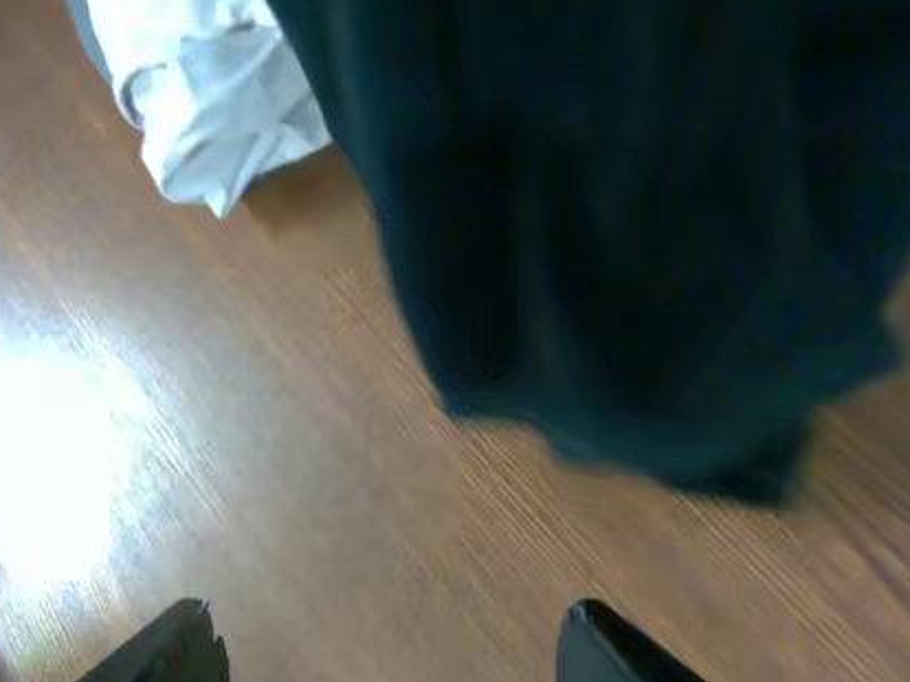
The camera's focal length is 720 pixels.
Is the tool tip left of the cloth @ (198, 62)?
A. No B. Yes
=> A
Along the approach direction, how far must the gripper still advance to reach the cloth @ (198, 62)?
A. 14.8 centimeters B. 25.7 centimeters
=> B
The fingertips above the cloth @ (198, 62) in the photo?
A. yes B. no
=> B
